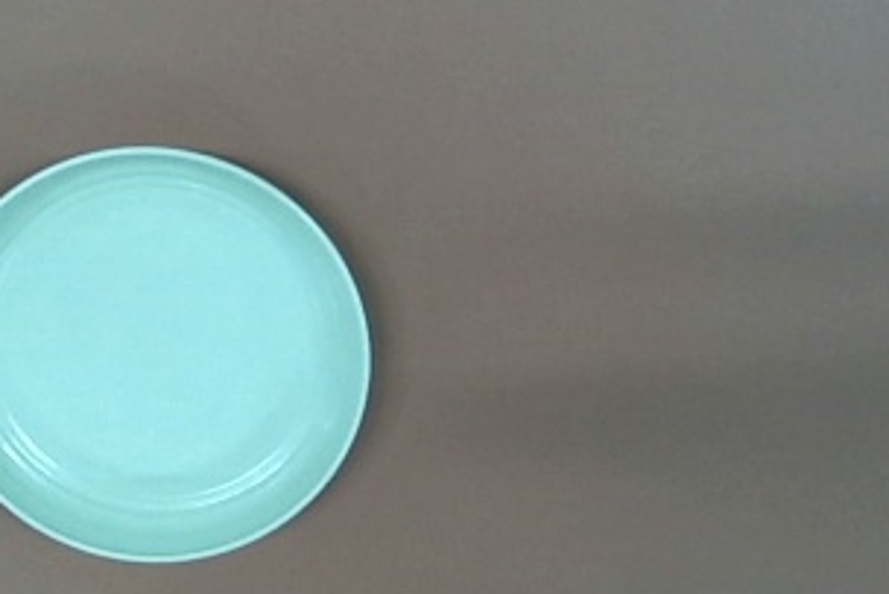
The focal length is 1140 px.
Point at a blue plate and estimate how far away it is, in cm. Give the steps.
Position in the image: (150, 329)
Opposite edges: (2, 502), (297, 206)
Size in pixels = sqrt((297 - 2)^2 + (502 - 206)^2) = 418 px
Actual size: about 19.8 cm
Distance from the camera = focal length * actual size / size in pixels = 1140 * 19.8 / 418 = 54.0 cm
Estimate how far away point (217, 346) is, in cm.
53.2
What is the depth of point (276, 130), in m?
0.509
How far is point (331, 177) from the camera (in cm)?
51.4
